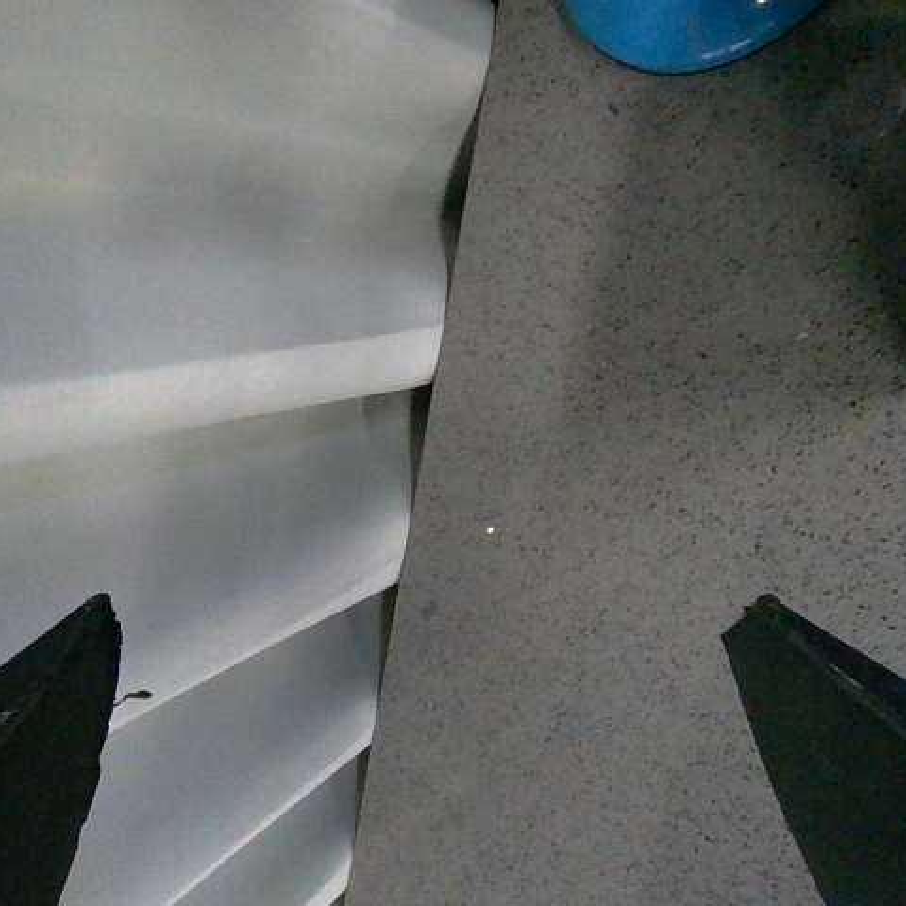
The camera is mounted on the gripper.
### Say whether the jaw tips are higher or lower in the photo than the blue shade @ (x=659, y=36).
The jaw tips are lower in the photo.

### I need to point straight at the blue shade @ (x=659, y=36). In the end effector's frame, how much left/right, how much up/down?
It's 128 mm right and 68 mm up in the gripper's frame.

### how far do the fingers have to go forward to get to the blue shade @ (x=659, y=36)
The blue shade @ (x=659, y=36): 306 mm.

